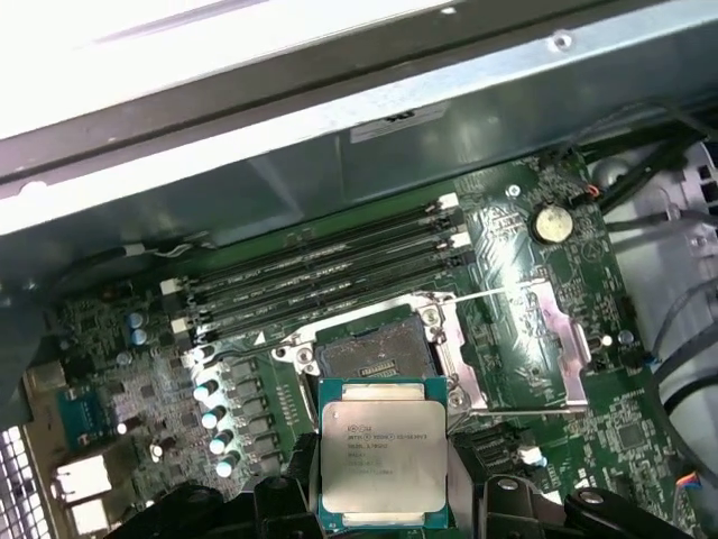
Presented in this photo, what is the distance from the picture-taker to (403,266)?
24.2cm

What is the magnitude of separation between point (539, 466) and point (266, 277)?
0.17m

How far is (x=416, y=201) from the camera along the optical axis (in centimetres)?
24.2

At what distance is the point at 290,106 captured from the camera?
92mm

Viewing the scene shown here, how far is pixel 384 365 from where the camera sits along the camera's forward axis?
238 mm

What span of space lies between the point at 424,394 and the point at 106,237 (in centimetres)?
13.4

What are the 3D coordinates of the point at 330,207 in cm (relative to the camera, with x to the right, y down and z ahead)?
(-1.4, -3.5, 22.9)

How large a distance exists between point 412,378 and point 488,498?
60 millimetres

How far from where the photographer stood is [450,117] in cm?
14.5

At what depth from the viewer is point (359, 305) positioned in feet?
0.79

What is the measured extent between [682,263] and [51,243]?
0.32 meters

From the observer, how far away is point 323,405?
15.5cm

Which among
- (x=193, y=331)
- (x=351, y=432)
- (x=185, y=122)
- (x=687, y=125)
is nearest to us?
(x=185, y=122)

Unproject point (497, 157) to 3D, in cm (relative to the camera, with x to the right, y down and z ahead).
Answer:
(7.5, -6.3, 23.7)

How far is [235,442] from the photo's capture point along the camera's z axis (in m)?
0.24

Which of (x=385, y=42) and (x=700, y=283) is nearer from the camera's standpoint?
(x=385, y=42)

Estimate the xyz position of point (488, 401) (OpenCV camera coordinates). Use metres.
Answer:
(0.071, 0.069, 0.242)

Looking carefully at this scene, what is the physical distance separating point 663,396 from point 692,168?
0.436 ft

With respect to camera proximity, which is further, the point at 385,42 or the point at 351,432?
the point at 351,432

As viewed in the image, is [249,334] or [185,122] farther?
[249,334]

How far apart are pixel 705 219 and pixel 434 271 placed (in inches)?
6.27

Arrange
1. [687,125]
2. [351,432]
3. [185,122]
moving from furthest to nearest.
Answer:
[687,125]
[351,432]
[185,122]

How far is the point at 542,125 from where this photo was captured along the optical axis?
0.20 m
